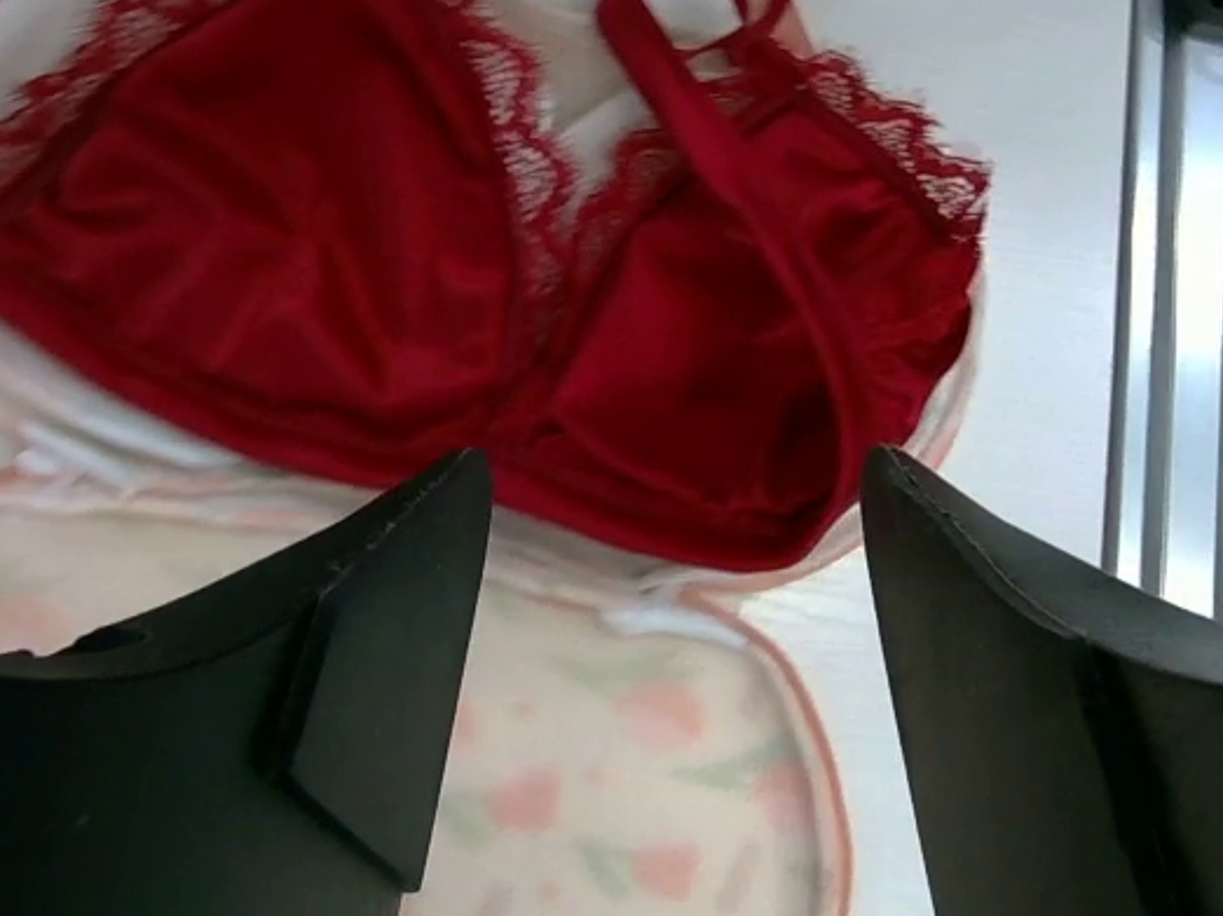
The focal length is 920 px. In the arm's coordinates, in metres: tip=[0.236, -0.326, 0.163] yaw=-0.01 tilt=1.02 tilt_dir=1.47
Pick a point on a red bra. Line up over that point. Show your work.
Red bra: at (303, 235)
Going straight down, the gripper lands at: (622, 478)
Gap right in the image ≈ -0.091 m
Gap up in the image ≈ 0.068 m
Image right, in the arm's axes = (cos(yaw), sin(yaw)) = (cos(-0.01), sin(-0.01)) = (1.000, -0.010)
Image up, in the arm's axes = (-sin(yaw), cos(yaw)) = (0.010, 1.000)
Move = gap right × image right + gap up × image up = -0.091 × (1.000, -0.010) + 0.068 × (0.010, 1.000) = (-0.090, 0.069) m
Target = tip + move = (0.236, -0.326) + (-0.090, 0.069) = (0.146, -0.257) m
Distance to move = √((-0.090)² + 0.069²) = 0.113 m
Lined up before the move (within 0.02 m)? 0.113 ≥ 0.02, so no
